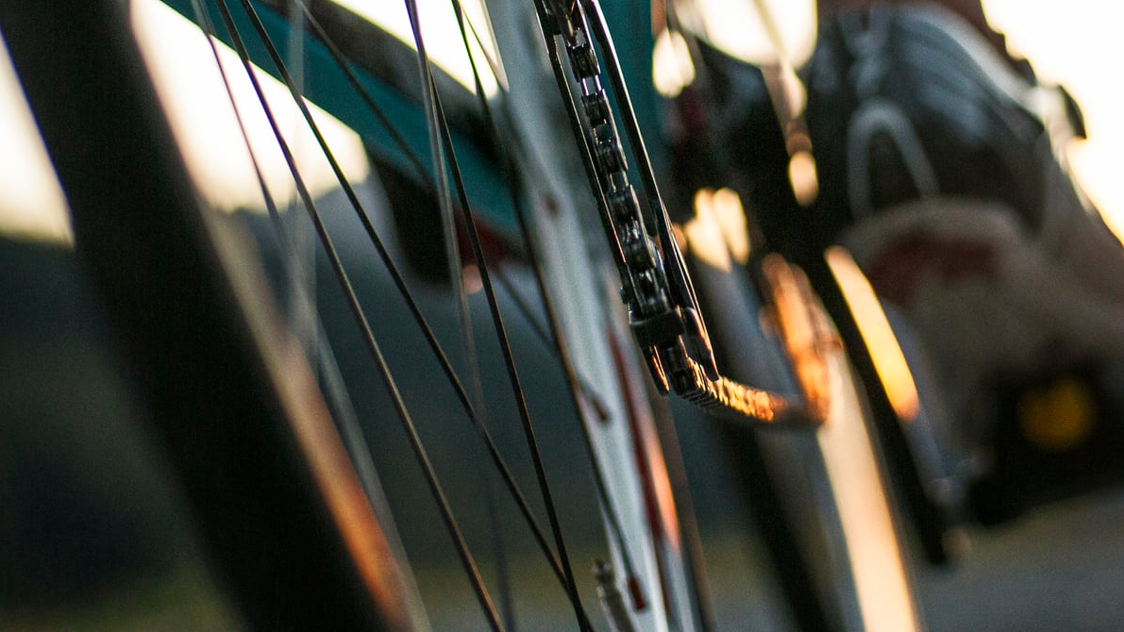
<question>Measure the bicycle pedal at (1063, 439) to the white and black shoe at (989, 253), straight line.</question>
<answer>The distance is about 0.114m.</answer>
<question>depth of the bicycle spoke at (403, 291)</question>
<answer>I'd estimate 0.436m.</answer>
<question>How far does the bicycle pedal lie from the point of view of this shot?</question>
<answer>0.663m or so.</answer>
